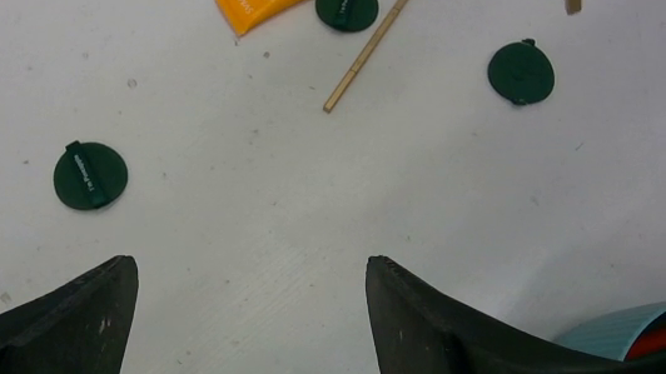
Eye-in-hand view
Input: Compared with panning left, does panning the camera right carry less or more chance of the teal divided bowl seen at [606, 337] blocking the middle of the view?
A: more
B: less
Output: A
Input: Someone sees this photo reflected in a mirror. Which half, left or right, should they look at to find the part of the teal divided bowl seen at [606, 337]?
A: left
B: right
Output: A
